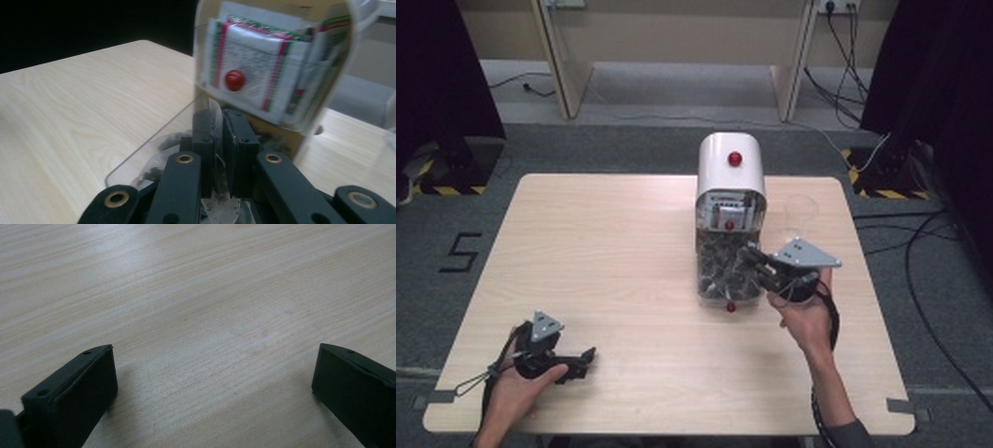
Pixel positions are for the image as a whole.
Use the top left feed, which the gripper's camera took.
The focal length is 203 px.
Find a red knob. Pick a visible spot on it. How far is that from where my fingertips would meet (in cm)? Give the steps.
Where the fingertips would meet: at (213, 127), depth ≈ 11.2 cm
Red knob: at (234, 81), depth ≈ 15.9 cm
Ahead = object depth − fingertip depth = 15.9 − 11.2 = 4.7 cm
Right of the fingertips ≈ 2.0 cm
Down from the fingertips ≈ -3.2 cm
Distance = √(ahead² + right² + down²) = √(4.7² + 2.0² + (-3.2)²) = 6.0 cm
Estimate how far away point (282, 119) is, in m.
0.166
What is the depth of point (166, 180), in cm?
6.0
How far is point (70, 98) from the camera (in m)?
0.367
